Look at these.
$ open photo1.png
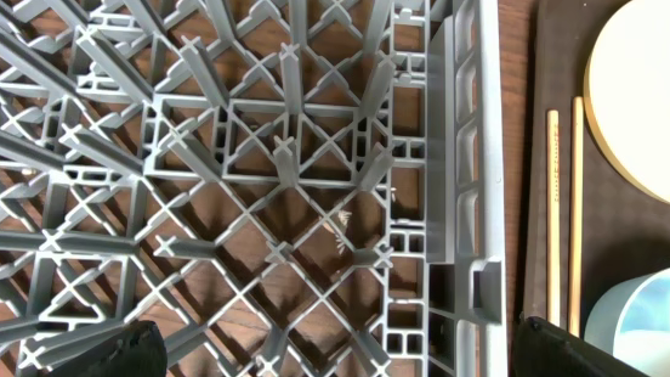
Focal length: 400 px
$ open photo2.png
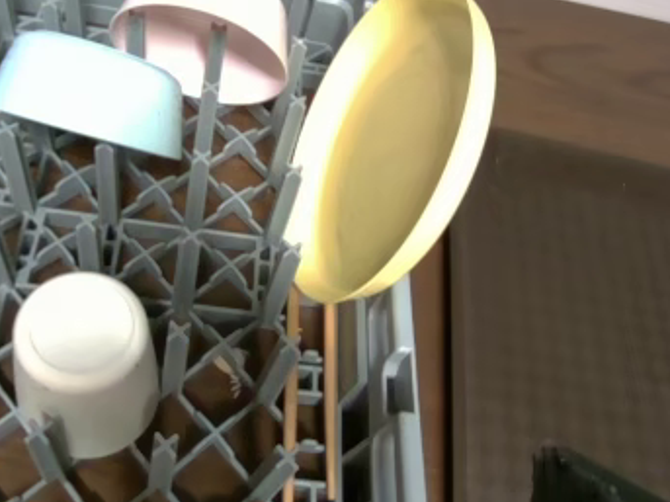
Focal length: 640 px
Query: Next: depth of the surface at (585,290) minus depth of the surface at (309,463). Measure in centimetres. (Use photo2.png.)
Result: The offset in depth of the surface at (585,290) relative to the surface at (309,463) is 13.1 centimetres.
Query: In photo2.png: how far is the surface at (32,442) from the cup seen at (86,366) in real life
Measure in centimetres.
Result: The segment joining the cup seen at (86,366) and the surface at (32,442) has a length of 4.1 centimetres.
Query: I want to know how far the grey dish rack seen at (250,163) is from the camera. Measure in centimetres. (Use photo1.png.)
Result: The distance from the camera to the grey dish rack seen at (250,163) is 28.5 centimetres.
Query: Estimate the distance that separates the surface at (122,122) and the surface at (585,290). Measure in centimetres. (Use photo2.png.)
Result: The straight-line distance between the surface at (122,122) and the surface at (585,290) is 34.9 centimetres.
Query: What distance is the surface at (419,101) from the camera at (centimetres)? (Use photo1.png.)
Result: The surface at (419,101) is at a depth of 30.6 centimetres.
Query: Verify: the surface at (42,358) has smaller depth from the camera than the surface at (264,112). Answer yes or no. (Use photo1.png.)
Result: Yes
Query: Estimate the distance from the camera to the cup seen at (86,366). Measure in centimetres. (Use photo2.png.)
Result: The depth of the cup seen at (86,366) is 25.1 centimetres.
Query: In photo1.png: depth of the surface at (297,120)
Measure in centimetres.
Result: Relative to the camera, the surface at (297,120) sits at a depth of 28.5 centimetres.
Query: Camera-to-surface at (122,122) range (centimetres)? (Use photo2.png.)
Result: The surface at (122,122) sits 32.4 centimetres from the camera.
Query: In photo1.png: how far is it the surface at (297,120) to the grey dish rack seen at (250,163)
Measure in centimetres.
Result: As the crow flies, the surface at (297,120) to the grey dish rack seen at (250,163) is 4.6 centimetres.
